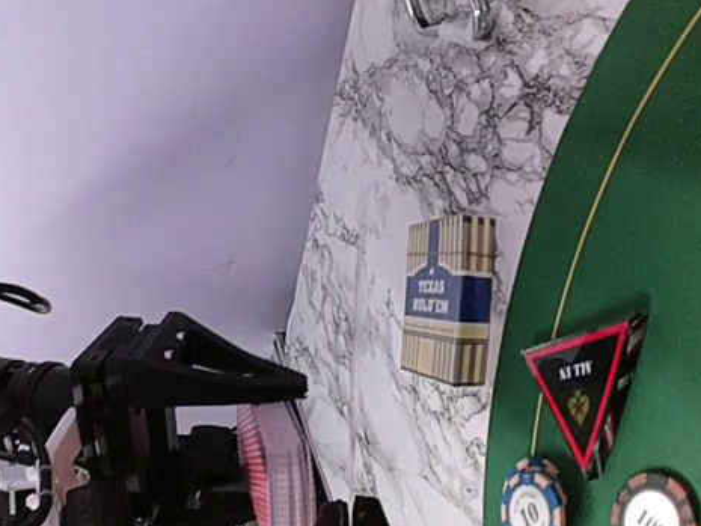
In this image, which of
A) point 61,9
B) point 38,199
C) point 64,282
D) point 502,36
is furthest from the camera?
point 64,282

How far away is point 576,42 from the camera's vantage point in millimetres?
214

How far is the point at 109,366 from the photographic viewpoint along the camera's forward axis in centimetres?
19.5

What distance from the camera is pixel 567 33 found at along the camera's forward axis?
0.723 ft

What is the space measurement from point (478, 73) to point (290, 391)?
0.695ft

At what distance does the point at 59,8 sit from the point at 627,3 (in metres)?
0.554

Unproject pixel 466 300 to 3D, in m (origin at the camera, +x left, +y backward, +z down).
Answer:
(-0.060, -0.263, 0.019)

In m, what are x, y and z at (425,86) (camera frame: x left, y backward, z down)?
(-0.054, -0.357, -0.127)

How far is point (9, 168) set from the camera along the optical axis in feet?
1.760

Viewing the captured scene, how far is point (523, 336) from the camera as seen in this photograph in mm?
239

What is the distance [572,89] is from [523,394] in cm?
14.5

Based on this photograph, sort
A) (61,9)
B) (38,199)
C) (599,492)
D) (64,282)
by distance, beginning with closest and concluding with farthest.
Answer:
(599,492) < (61,9) < (38,199) < (64,282)

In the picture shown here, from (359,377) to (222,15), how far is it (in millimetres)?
412

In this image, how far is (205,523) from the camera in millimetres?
227

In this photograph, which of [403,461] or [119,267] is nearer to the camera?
[403,461]

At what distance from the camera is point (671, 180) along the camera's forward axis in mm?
164

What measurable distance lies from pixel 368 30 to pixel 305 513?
0.435m

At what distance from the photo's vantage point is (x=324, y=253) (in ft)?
1.808

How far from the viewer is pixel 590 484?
0.185 metres

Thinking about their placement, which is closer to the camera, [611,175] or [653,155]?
[653,155]

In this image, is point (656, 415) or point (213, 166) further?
point (213, 166)

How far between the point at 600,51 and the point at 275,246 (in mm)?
525

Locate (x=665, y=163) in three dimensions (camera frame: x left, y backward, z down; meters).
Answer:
(-0.117, -0.166, -0.037)
